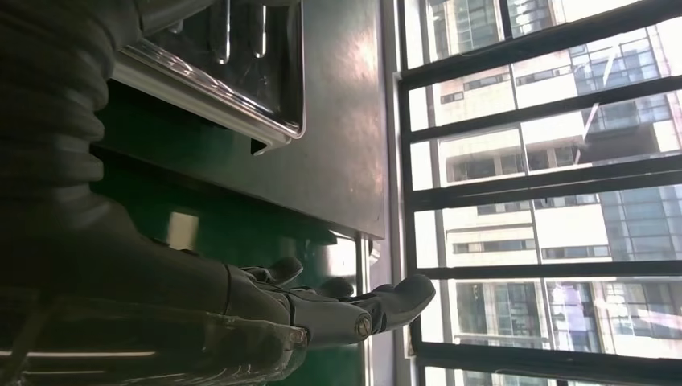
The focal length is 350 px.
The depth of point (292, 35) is 28.8 centimetres.
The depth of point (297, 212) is 39.2 centimetres.
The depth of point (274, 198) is 35.1 centimetres.
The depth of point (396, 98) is 242.8 centimetres.
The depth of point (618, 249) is 177.3 centimetres.
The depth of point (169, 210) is 28.6 centimetres.
